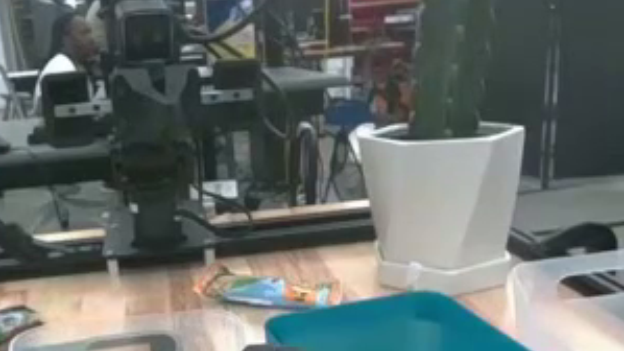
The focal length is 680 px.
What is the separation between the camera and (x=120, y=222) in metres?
0.789

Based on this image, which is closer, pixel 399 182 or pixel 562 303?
pixel 562 303

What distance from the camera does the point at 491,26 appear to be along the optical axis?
0.620 metres

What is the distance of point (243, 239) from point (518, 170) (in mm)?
300

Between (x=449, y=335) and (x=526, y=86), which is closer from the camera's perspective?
(x=449, y=335)

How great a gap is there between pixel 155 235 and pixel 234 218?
0.121 metres

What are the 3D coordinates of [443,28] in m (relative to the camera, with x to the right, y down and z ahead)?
(0.105, -0.120, 0.603)

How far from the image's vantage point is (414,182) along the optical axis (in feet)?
2.024

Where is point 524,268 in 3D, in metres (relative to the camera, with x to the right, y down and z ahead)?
(0.138, 0.063, 0.469)

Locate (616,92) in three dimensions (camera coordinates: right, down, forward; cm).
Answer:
(159.4, -41.9, 395.3)

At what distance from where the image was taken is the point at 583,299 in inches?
19.84

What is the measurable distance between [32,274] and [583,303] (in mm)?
542

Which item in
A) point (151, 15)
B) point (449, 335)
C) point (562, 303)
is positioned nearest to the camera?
point (449, 335)

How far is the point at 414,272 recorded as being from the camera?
0.641 metres

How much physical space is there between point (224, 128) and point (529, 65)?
3513 millimetres

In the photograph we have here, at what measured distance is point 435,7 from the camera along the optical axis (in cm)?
60.3

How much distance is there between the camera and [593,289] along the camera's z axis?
527 mm

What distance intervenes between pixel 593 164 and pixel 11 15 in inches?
133.17

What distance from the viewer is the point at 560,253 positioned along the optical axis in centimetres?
67.9

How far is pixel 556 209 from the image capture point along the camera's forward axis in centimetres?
353.1

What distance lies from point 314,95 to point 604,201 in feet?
9.075

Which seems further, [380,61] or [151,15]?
[380,61]

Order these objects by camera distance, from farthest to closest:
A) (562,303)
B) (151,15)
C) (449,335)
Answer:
(151,15), (562,303), (449,335)
